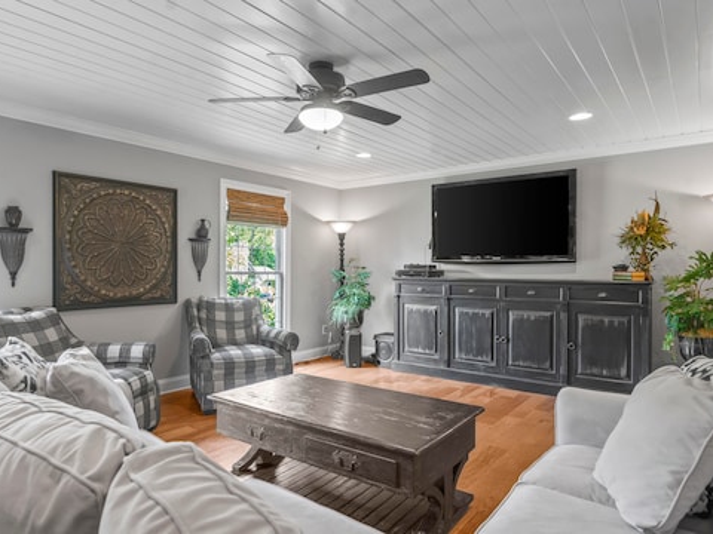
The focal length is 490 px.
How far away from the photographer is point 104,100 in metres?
3.27

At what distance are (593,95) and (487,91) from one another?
74cm

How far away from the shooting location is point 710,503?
1.48m

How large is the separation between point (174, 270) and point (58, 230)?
106cm

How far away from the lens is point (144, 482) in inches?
24.4

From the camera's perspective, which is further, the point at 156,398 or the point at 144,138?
the point at 144,138

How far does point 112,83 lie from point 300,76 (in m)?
1.34

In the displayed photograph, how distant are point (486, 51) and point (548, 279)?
2.81m

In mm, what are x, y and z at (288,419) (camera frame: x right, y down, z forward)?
(-327, 729, 2336)

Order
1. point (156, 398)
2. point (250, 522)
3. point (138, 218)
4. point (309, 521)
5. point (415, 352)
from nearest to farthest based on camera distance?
point (250, 522)
point (309, 521)
point (156, 398)
point (138, 218)
point (415, 352)

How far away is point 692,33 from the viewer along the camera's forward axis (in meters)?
2.53

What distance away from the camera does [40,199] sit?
3561 millimetres

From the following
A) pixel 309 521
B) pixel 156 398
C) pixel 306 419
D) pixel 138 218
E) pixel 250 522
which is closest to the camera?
pixel 250 522

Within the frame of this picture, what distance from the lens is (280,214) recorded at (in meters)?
5.59

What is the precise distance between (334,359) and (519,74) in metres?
4.10

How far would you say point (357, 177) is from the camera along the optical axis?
619 centimetres

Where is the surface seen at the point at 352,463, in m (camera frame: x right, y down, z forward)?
(-0.02, 0.86, 2.14)

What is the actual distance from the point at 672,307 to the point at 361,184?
3650 millimetres

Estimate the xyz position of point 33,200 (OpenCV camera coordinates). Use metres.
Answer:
(-2.42, -0.50, 3.52)

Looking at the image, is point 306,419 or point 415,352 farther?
point 415,352

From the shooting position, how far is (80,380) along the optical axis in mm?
1390

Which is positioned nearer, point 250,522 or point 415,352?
point 250,522

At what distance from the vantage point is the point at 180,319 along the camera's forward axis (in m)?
4.52
